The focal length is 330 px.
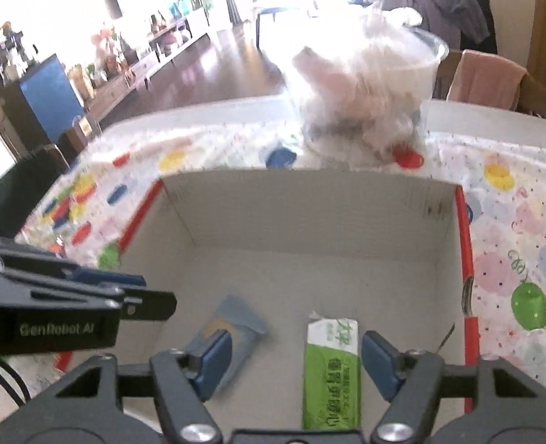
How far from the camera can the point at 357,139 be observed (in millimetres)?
439

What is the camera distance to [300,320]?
298 millimetres

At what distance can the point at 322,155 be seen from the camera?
46.0 centimetres

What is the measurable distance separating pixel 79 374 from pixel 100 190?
1.790 ft

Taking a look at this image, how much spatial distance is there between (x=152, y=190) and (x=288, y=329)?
0.610ft

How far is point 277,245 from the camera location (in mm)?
349

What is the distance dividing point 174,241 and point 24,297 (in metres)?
0.26

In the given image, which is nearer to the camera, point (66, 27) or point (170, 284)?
point (170, 284)

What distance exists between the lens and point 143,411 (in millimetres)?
239

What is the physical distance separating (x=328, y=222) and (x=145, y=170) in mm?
370

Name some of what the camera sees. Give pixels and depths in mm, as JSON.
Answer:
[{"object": "blue packet", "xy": [245, 331], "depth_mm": 283}, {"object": "green bar", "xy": [332, 378], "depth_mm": 235}]

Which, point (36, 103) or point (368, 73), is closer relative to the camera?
point (368, 73)

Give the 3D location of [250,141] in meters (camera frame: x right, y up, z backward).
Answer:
(-0.036, 0.128, -0.521)

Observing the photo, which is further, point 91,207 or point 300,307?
point 91,207

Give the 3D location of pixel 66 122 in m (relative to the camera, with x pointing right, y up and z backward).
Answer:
(-1.549, 0.784, -2.088)

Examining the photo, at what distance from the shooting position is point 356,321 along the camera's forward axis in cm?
26.5

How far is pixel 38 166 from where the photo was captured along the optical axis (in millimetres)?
751

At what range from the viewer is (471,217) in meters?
0.34
